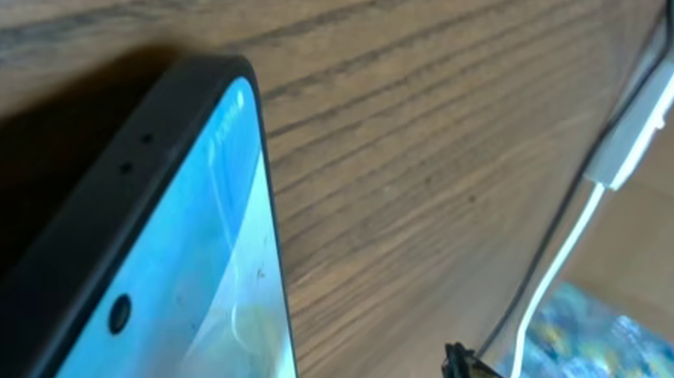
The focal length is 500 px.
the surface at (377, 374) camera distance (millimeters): 221
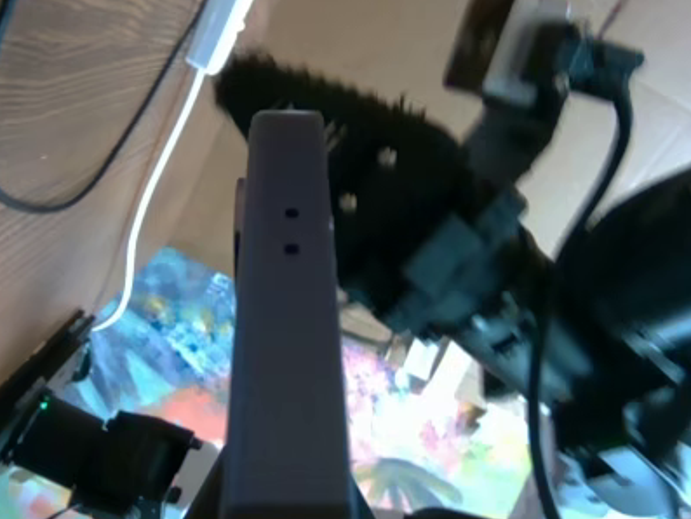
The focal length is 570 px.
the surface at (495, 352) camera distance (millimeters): 244
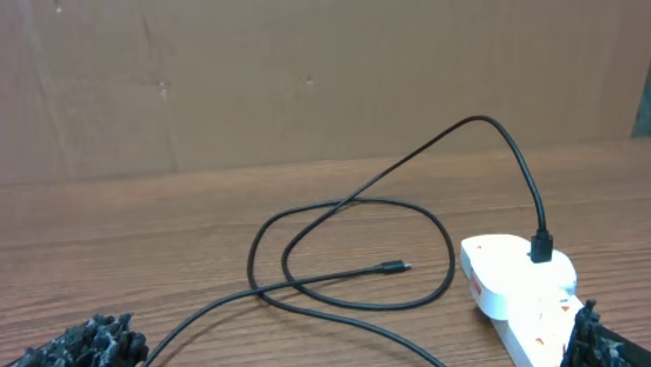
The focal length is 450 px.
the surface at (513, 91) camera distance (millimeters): 600
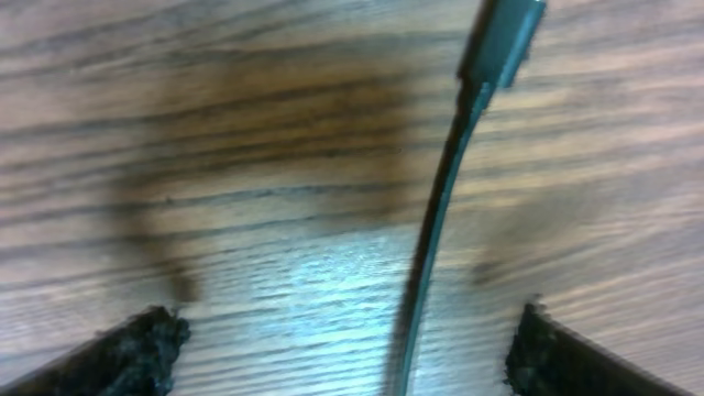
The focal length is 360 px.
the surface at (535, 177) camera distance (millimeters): 102
